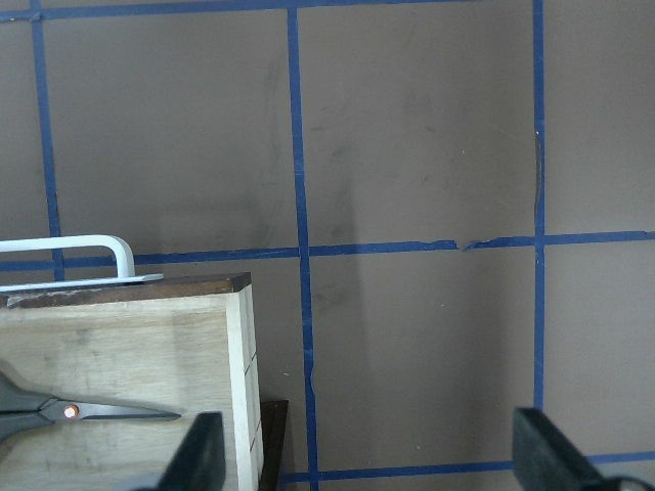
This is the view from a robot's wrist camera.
Q: what sideways move puts the gripper in line with the handle at pixel <121, 251>?
a. left: 15.5 centimetres
b. right: 15.5 centimetres
A: a
Q: Along the direction of approach, how far does the handle at pixel <121, 251> lie ahead of the tips?
a. 76.3 centimetres
b. 16.8 centimetres
c. 35.8 centimetres
A: b
Q: Robot, how far up or down in your own frame do you need to shift to line up with the handle at pixel <121, 251>?
a. down: 4.0 centimetres
b. up: 4.0 centimetres
A: b
